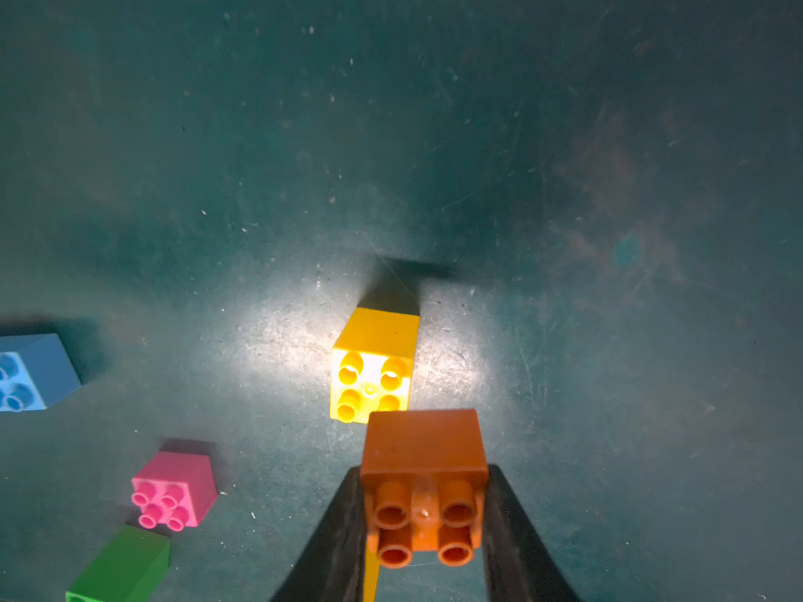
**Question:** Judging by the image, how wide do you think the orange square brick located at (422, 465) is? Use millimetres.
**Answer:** 30 mm

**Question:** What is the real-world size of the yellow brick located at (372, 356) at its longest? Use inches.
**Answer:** 1.9 in

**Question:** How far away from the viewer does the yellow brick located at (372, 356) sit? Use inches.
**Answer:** 5.1 in

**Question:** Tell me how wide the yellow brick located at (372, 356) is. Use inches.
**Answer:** 1.2 in

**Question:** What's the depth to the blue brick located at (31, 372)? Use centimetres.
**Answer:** 17.2 cm

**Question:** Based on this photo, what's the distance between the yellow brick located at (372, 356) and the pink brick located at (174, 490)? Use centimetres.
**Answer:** 15.4 cm

